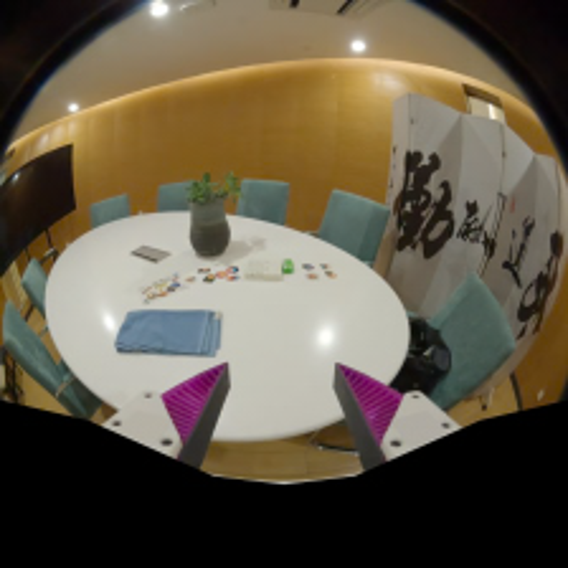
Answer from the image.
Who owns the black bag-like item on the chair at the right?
Can't tell from the photo
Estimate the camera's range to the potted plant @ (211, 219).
The depth is 3.1 feet.
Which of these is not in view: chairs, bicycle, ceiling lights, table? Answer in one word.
Bicycle
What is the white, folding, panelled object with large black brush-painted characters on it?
A folding screen
